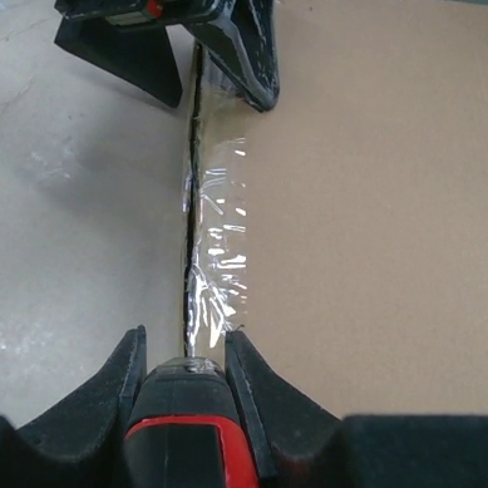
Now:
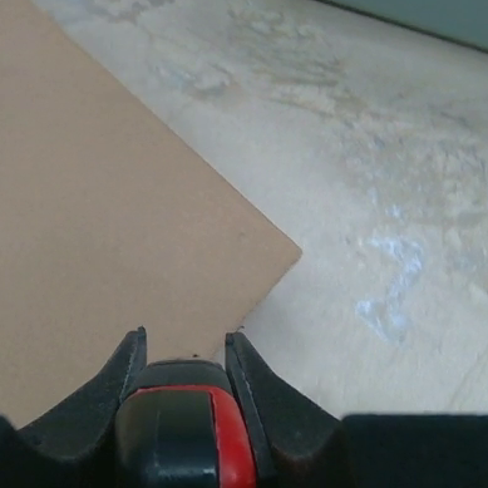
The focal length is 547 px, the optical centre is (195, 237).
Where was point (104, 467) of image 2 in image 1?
on the gripper
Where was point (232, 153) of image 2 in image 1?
hidden
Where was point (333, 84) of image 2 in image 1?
out of view
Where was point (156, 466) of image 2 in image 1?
on the gripper
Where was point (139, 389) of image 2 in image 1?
on the gripper
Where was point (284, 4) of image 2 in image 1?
out of view
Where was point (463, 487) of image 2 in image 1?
on the gripper
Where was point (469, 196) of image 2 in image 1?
out of view
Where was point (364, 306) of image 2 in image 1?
out of view
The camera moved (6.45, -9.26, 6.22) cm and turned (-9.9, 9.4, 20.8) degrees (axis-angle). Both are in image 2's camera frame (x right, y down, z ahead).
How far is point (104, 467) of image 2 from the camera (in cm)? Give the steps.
Match in image 1: it moves with the camera, so can't triangulate
Estimated depth ≈ 7.4 cm
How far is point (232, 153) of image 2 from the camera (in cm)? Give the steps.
Match in image 1: hidden, so can't triangulate
Estimated depth ≈ 29.5 cm
